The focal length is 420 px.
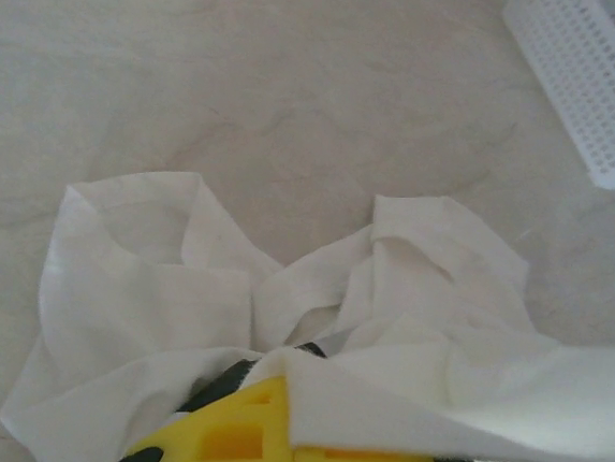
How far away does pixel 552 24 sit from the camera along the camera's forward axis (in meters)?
0.499

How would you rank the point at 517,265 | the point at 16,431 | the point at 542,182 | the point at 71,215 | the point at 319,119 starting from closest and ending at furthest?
the point at 16,431 → the point at 71,215 → the point at 517,265 → the point at 319,119 → the point at 542,182

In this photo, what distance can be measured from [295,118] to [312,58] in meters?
0.081

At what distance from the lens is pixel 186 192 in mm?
277

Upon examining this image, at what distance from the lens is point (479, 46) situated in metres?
0.530

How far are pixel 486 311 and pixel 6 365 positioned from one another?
299 millimetres

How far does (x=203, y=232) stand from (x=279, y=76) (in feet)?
0.609

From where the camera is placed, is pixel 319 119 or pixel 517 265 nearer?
pixel 517 265

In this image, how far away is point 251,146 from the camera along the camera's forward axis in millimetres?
338

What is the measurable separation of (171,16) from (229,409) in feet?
1.242

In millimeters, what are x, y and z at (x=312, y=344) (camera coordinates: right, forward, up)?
(3, 214, -58)

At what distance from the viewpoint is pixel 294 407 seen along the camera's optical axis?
0.074 meters

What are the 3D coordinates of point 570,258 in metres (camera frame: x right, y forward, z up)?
(0.262, 0.427, -0.027)

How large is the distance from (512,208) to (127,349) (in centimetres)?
37.4

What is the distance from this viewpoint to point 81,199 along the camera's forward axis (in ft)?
0.828

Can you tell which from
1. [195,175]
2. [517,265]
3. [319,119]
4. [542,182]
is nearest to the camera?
[195,175]

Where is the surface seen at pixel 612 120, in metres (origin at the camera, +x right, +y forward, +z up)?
(0.319, 0.454, 0.115)

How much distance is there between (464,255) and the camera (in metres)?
0.301

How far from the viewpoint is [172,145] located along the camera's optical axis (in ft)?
1.023

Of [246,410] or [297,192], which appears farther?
[297,192]

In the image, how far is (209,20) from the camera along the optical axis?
379mm

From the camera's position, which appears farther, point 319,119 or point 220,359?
point 319,119

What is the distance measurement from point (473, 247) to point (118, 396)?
0.831 feet
